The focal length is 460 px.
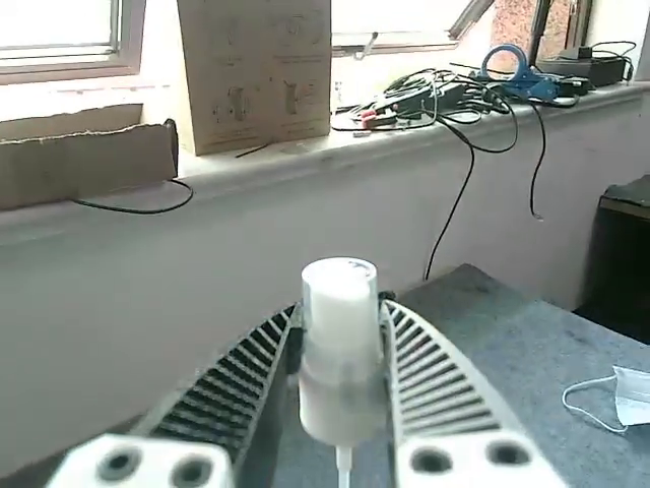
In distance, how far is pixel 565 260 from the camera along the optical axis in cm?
104.0

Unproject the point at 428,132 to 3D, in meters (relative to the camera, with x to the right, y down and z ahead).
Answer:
(0.139, -0.149, 0.613)

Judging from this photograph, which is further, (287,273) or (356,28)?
(356,28)

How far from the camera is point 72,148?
1.160ft

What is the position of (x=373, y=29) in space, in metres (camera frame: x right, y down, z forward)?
(0.111, -0.483, 1.039)

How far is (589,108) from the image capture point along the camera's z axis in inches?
33.54

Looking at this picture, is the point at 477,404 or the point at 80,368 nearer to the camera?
the point at 477,404

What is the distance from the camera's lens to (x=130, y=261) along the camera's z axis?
0.455 metres

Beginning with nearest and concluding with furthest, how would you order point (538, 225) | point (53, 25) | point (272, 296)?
1. point (272, 296)
2. point (53, 25)
3. point (538, 225)

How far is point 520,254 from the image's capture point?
908mm

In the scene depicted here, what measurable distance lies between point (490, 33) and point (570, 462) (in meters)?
1.075

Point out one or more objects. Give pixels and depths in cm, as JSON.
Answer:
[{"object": "windowsill", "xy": [295, 164], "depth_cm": 50.7}]

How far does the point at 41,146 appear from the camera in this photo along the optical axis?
34.5 centimetres

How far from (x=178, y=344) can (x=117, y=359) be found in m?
0.064

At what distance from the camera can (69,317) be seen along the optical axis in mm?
439

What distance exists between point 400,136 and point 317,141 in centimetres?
11.3

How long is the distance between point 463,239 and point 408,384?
71.3 centimetres

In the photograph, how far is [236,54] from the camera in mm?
480
